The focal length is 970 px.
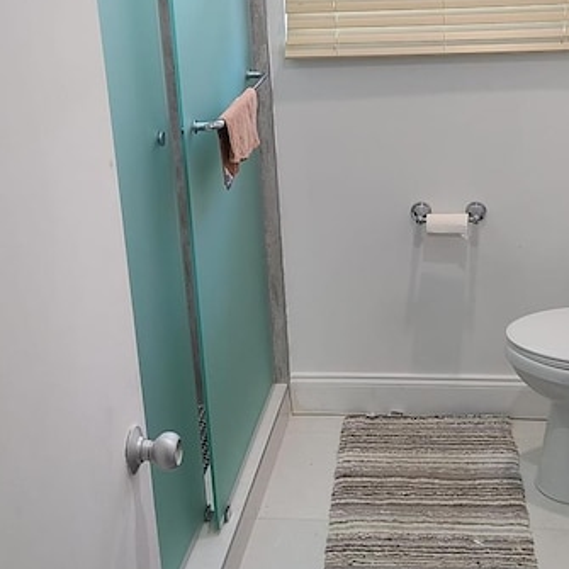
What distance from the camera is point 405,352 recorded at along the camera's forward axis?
311 cm

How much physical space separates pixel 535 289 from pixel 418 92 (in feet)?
2.31

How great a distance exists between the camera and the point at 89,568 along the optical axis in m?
1.22

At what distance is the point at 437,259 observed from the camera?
9.78 ft

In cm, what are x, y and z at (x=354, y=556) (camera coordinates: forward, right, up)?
(252, 18, -68)

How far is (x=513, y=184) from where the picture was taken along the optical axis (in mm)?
2853

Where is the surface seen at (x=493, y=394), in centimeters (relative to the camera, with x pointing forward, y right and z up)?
(309, 66, -35)

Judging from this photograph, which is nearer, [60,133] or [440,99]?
[60,133]

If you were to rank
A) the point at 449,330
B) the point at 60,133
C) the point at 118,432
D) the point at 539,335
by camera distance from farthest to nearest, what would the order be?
the point at 449,330 → the point at 539,335 → the point at 118,432 → the point at 60,133

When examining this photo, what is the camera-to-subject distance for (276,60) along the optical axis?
111 inches

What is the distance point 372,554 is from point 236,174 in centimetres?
102

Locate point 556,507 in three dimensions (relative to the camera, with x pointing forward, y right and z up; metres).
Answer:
(2.67, 0.73, -0.60)

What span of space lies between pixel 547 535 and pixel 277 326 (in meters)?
1.05

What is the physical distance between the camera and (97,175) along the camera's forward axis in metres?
1.19

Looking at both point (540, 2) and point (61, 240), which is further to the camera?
point (540, 2)

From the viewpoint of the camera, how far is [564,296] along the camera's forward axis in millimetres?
2948

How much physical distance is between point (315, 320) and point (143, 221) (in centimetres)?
123

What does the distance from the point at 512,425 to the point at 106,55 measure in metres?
1.89

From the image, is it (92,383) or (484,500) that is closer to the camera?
(92,383)

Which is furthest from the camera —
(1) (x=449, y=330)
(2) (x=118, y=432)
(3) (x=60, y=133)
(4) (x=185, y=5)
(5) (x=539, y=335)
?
(1) (x=449, y=330)

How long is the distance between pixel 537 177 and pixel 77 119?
1.97m

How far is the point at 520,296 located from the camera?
9.77 ft

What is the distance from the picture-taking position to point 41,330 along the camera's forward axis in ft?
3.48
